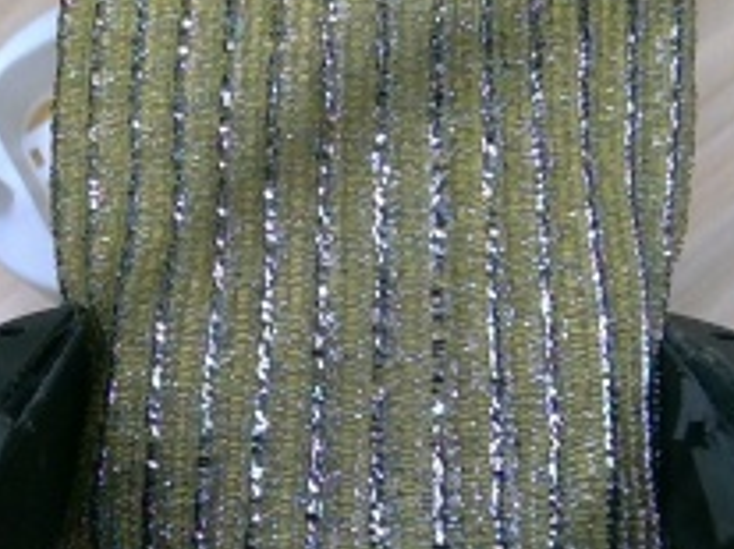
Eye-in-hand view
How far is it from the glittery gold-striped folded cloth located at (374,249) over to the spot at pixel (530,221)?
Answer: 1.8 centimetres
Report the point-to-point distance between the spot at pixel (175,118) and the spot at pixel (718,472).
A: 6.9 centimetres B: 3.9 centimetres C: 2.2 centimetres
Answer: A
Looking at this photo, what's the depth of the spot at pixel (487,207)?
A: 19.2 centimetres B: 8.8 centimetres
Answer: B
